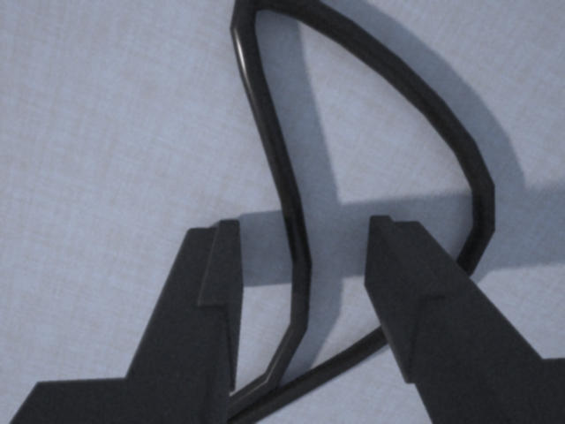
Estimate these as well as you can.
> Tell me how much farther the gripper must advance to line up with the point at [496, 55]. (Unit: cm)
0.6
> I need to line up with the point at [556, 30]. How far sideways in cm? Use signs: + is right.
+6.3
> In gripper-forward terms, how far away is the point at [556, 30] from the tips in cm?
0.6
